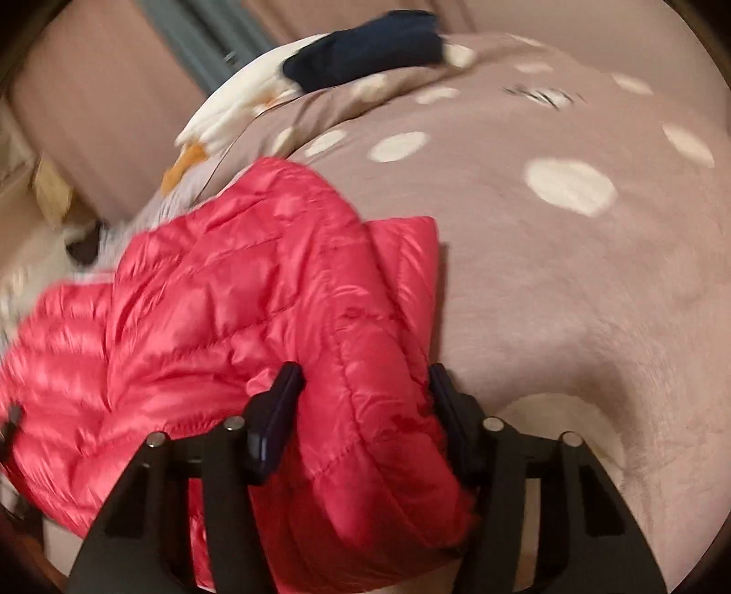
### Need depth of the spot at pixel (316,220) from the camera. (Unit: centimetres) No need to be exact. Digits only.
17

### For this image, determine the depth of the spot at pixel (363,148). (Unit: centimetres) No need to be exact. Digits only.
32

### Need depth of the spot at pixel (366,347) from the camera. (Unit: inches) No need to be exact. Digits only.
4

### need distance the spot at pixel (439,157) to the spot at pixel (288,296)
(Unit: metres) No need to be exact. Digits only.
0.19

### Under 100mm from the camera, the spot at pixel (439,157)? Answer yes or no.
No

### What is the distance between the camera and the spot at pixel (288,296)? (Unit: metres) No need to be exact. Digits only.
0.15

